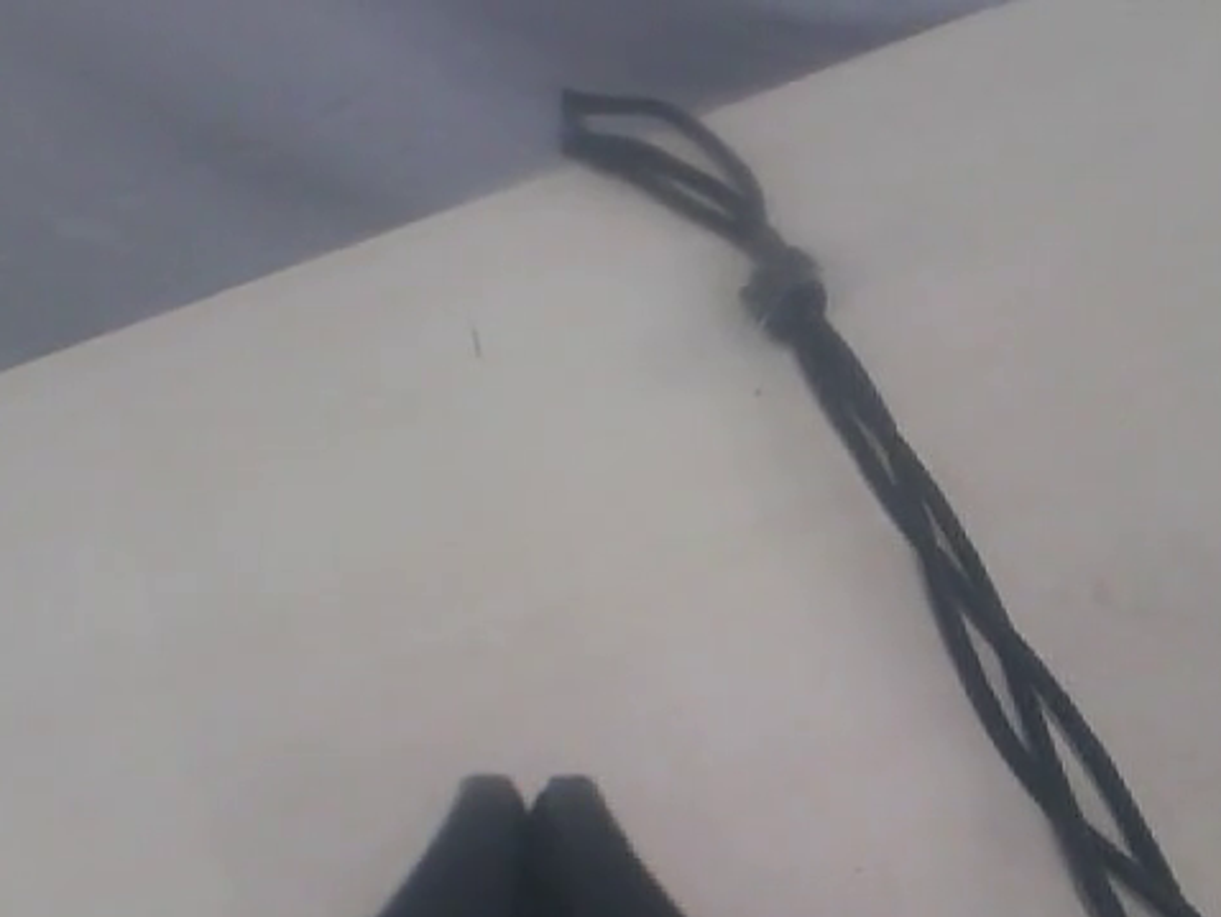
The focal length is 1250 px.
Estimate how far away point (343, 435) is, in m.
0.507
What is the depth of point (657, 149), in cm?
57.8
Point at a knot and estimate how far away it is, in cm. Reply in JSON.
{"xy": [785, 292], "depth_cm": 50.5}
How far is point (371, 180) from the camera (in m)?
0.664
